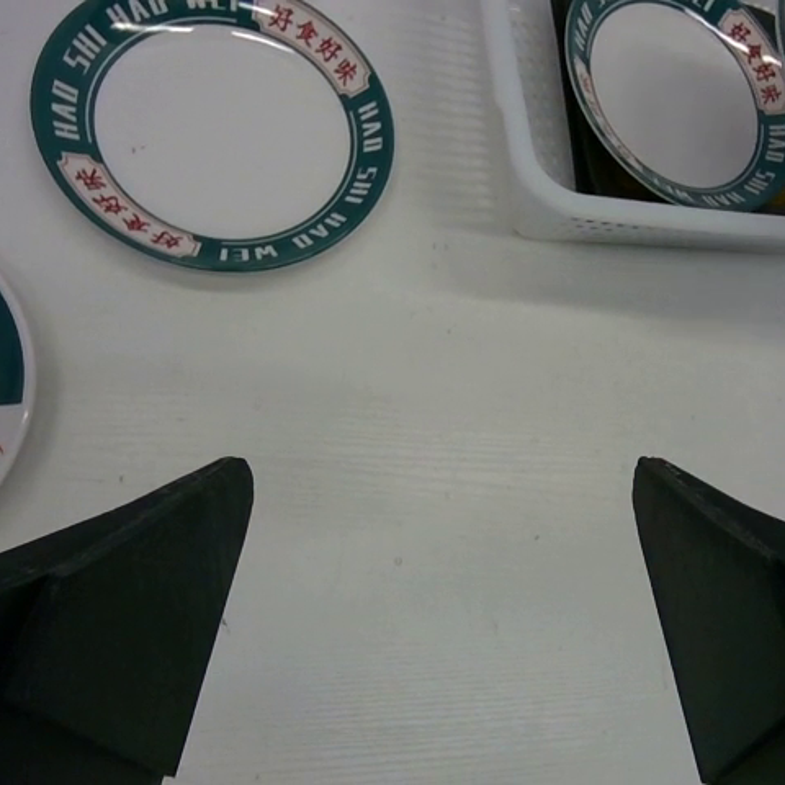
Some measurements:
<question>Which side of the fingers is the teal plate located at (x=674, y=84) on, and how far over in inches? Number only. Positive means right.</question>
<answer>6.4</answer>
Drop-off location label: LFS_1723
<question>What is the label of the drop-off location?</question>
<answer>LFS_1723</answer>
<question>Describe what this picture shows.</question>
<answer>A gripper's two dark fingers reach over a white table with green-rimmed plates on it and a white plastic basket holding another plate.</answer>
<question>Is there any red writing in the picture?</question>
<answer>Yes, there is red writing in the picture.</answer>
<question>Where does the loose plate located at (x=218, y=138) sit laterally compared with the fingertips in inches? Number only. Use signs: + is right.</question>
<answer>-5.6</answer>
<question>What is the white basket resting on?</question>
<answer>The white table</answer>
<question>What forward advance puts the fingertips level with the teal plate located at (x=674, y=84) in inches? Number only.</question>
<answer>15.7</answer>
